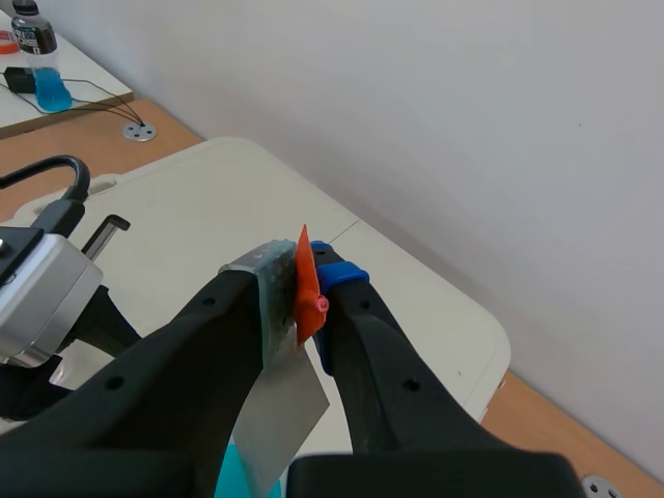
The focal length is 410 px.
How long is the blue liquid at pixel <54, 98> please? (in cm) About 9.4 cm, I think.
